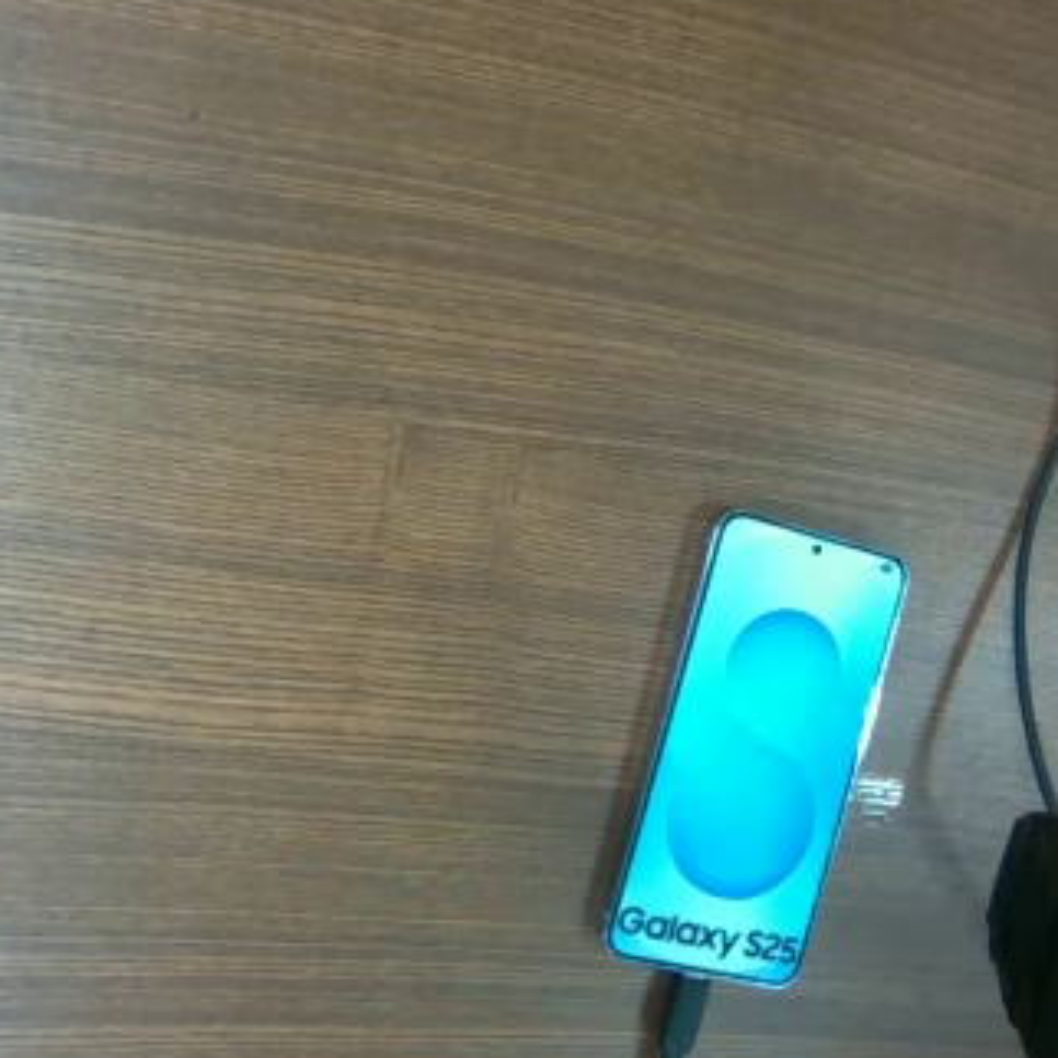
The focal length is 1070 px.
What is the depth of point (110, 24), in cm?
29.5
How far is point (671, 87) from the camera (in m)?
0.335
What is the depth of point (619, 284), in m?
0.333
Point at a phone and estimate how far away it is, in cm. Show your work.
Location: (793, 625)
Edges: (695, 975), (819, 535)
Span in the image = √((819 - 695)² + (975 - 535)²) = 457 px
True span ≈ 14.6 cm
Depth = focal length · true span / span in the image = 1070 · 14.6 / 457 = 34.2 cm
